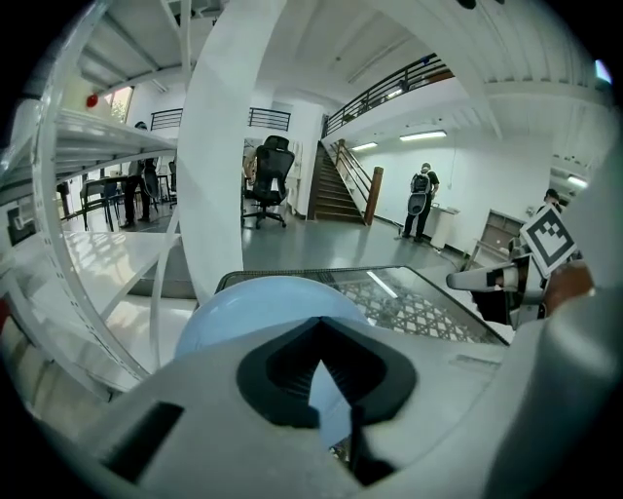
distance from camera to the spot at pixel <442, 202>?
2.552 m
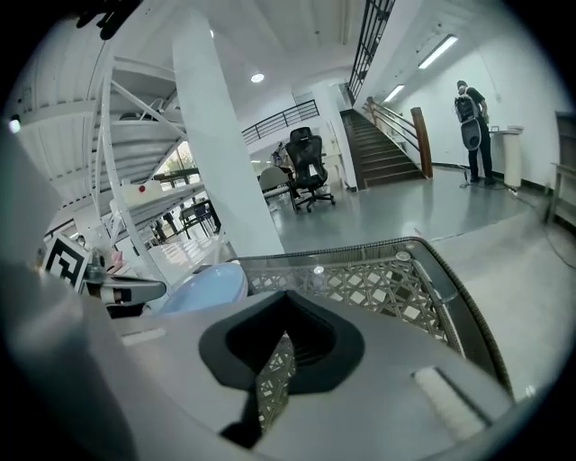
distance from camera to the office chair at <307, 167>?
1.776 m
